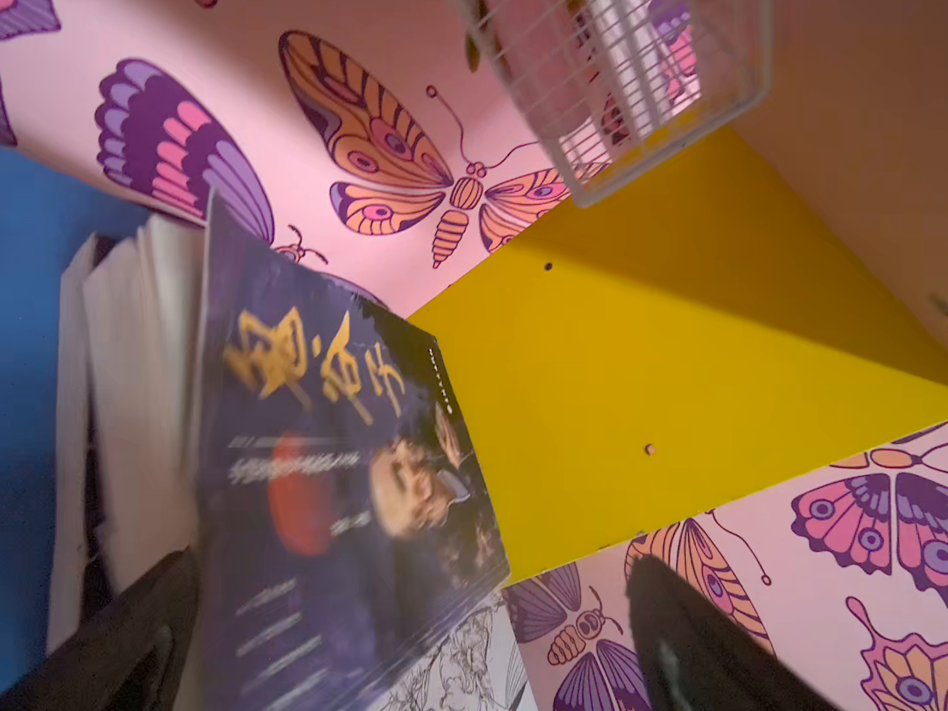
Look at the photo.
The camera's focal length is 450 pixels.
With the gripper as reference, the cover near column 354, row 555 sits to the left.
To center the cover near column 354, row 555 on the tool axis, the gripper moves 19 mm left and 56 mm down.
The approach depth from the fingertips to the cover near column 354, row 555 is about 50 mm.
